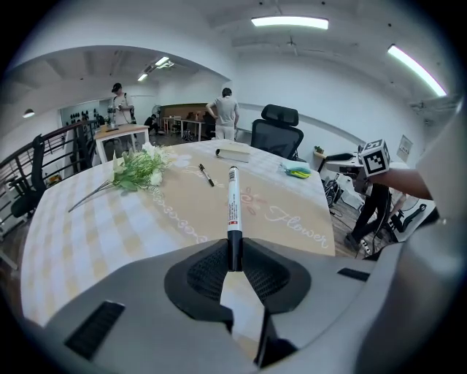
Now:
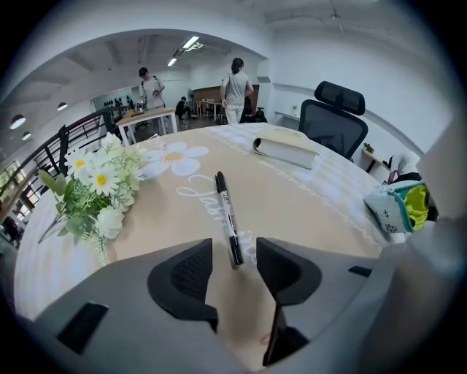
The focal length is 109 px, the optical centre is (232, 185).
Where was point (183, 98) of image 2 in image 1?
[153, 115]
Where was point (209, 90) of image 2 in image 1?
[175, 107]
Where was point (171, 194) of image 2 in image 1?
[180, 173]
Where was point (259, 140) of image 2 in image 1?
[218, 150]
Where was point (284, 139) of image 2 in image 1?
[233, 148]
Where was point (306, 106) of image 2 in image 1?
[256, 124]
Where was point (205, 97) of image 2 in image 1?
[172, 114]
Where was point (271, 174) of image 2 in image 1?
[225, 165]
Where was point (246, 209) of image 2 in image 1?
[214, 175]
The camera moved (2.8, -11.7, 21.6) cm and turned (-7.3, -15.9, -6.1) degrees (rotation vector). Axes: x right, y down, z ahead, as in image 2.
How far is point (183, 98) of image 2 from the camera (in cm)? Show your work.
Match in image 1: (153, 115)
Lens distortion: too large to triangulate
Depth by eye ~ 409.2 cm
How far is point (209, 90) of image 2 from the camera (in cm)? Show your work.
Match in image 1: (175, 107)
Lens distortion: too large to triangulate
Depth by eye ~ 392.9 cm
